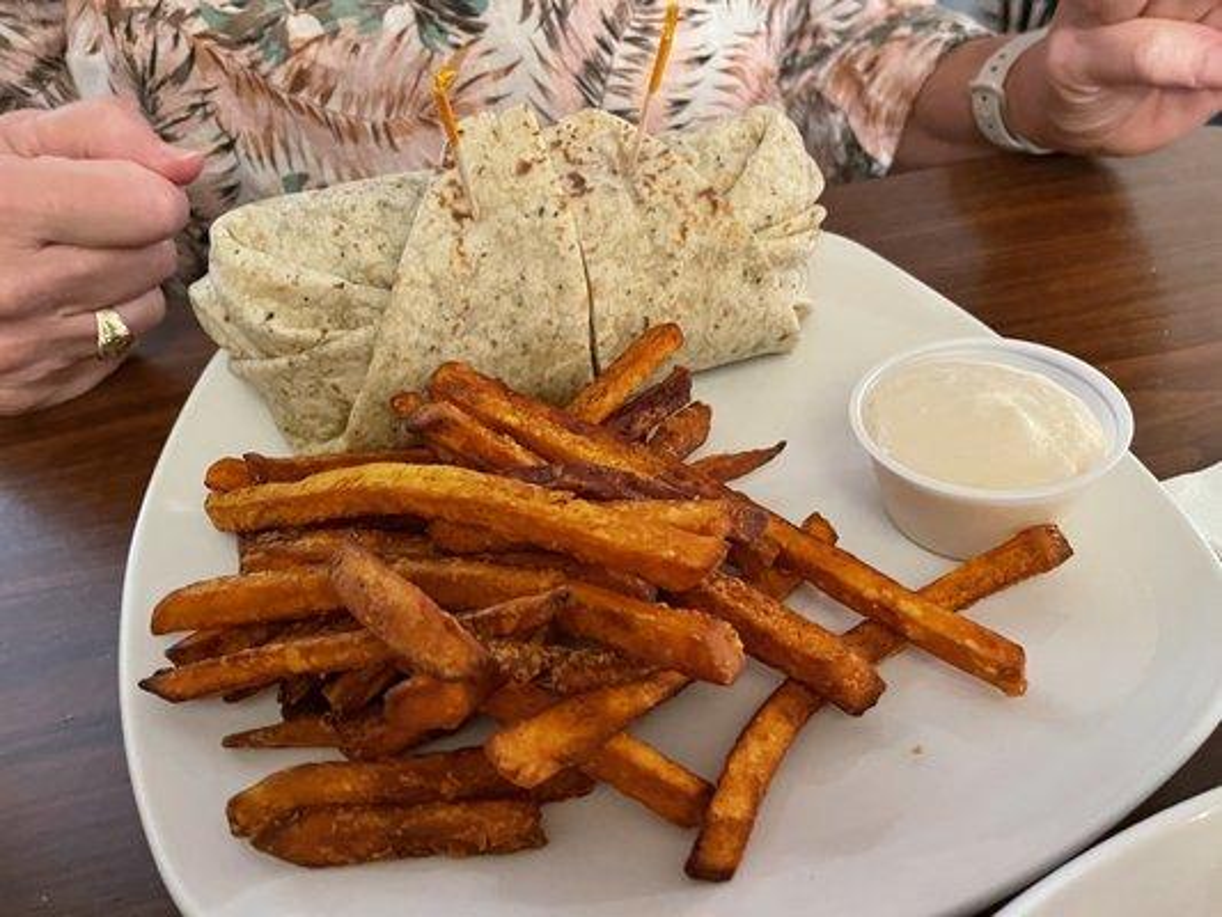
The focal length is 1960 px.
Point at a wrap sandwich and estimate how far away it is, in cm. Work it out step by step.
Pixel: (512, 264)
Opposite edges: (205, 328), (815, 205)
Size in the image = √((815 − 205)² + (328 − 205)²) = 622 px
True size ≈ 17.1 cm
Depth = focal length × true size / size in the image = 1960 × 17.1 / 622 = 53.9 cm
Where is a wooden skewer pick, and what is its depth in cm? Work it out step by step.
Pixel: (452, 122)
Opposite edges: (445, 63), (473, 216)
Size in the image = √((473 − 445)² + (216 − 63)²) = 156 px
True size ≈ 4.0 cm
Depth = focal length × true size / size in the image = 1960 × 4.0 / 156 = 50.3 cm
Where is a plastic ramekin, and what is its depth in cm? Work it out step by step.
Pixel: (987, 507)
Opposite edges: (883, 505), (1117, 388)
Size in the image = √((1117 − 883)² + (505 − 388)²) = 262 px
True size ≈ 6.7 cm
Depth = focal length × true size / size in the image = 1960 × 6.7 / 262 = 50.1 cm
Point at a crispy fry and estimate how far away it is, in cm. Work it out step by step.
Pixel: (785, 535)
Opposite edges: (441, 370), (1019, 672)
Size in the image = √((1019 − 441)² + (672 − 370)²) = 652 px
True size ≈ 15.8 cm
Depth = focal length × true size / size in the image = 1960 × 15.8 / 652 = 47.5 cm
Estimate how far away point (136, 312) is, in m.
0.601
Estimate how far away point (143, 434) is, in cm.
58.1
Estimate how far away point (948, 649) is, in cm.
45.8
